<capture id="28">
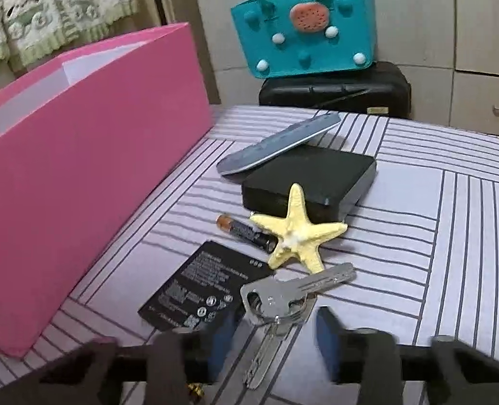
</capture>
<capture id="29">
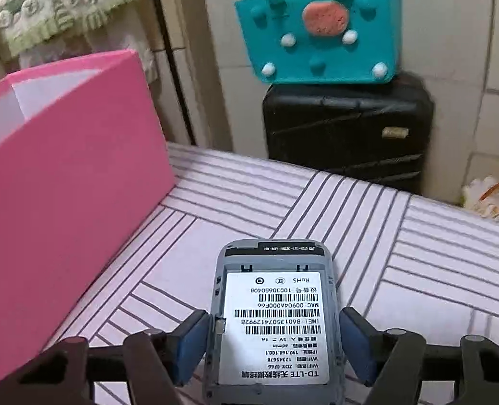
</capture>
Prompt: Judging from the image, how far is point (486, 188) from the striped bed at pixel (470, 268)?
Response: 85.5 centimeters

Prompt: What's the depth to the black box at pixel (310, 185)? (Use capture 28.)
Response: 20.3 centimeters

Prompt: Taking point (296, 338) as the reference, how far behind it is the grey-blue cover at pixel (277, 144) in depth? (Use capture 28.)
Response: 9.5 centimeters

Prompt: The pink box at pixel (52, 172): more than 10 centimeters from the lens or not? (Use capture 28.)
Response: yes

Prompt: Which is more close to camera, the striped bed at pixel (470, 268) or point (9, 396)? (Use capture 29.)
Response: point (9, 396)

